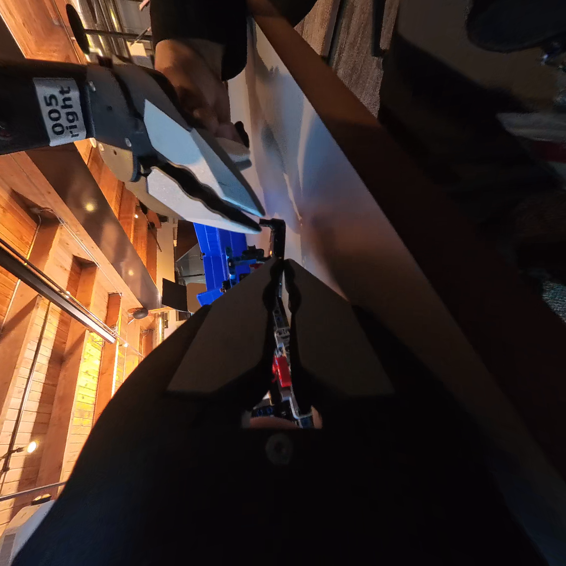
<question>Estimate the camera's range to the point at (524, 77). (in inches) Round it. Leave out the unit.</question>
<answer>5</answer>
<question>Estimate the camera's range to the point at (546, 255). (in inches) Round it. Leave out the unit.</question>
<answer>7</answer>
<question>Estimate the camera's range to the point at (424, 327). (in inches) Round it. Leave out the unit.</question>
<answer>3</answer>
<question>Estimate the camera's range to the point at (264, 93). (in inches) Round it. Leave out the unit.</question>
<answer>8</answer>
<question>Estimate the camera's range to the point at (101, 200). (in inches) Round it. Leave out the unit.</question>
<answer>164</answer>
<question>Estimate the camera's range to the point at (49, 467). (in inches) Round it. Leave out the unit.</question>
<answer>129</answer>
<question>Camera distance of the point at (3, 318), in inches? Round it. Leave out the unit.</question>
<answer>120</answer>
